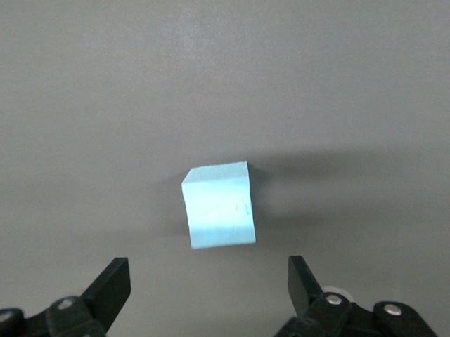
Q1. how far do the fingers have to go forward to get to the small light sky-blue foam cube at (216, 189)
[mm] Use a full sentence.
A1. The approach-axis offset between the TCP and the small light sky-blue foam cube at (216, 189) is 65 millimetres.

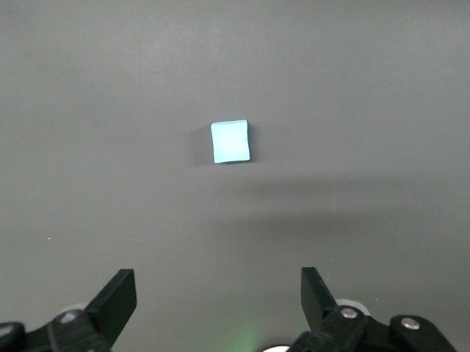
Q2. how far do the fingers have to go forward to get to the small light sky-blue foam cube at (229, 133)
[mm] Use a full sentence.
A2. The approach-axis offset between the TCP and the small light sky-blue foam cube at (229, 133) is 301 millimetres.

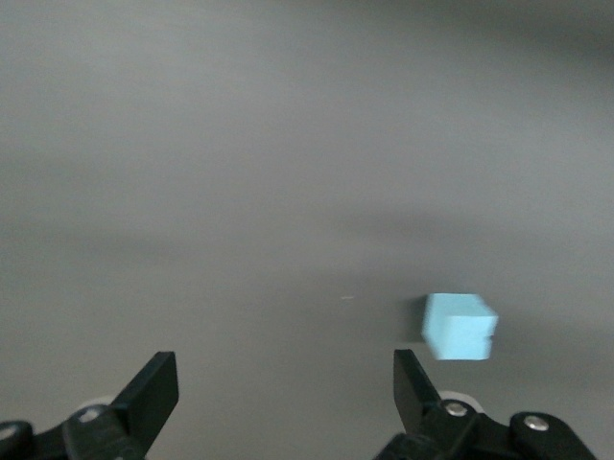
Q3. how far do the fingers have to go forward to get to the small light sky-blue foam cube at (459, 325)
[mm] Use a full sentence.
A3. The approach-axis offset between the TCP and the small light sky-blue foam cube at (459, 325) is 268 millimetres.

